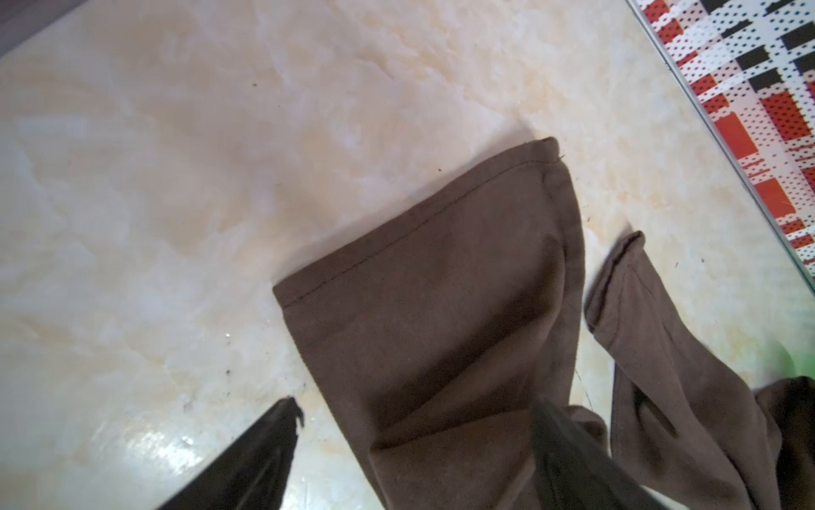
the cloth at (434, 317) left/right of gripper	Right
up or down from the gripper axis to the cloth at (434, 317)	Down
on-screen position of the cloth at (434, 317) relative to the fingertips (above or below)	Above
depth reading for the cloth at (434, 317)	19 cm
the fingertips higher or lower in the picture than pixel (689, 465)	Higher
